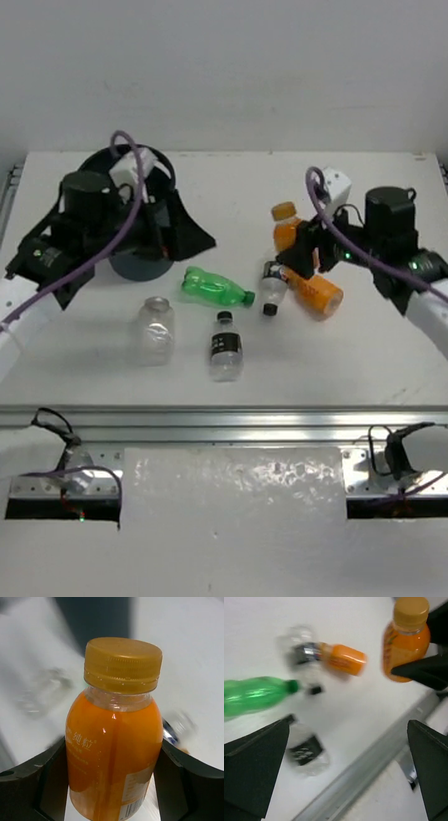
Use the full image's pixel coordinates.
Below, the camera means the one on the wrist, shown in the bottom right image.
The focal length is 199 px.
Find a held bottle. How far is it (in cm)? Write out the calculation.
Position in the image: (406, 638)
Opposite edges: (385, 630), (428, 646)
Span in the image = √((428 − 385)² + (646 − 630)²) = 46 px
Physical span ≈ 5.8 cm
Depth = focal length × physical span ÷ span in the image = 199 × 5.8 ÷ 46 = 25.1 cm
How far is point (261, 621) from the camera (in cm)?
42.8
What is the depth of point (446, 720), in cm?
77.4
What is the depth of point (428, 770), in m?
0.107
